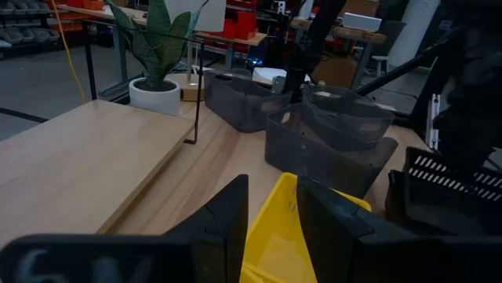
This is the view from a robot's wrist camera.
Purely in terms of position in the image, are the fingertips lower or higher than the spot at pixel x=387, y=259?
higher

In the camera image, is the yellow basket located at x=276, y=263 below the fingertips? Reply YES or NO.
YES

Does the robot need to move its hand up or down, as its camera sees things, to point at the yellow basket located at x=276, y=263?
down

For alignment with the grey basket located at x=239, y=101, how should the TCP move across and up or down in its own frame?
4.0 cm left, 4.2 cm down

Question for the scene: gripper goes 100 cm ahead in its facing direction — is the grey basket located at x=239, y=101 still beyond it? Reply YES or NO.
NO

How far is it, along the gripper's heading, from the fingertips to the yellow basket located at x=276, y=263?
12.7 cm

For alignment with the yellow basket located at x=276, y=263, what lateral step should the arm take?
1.6 cm right

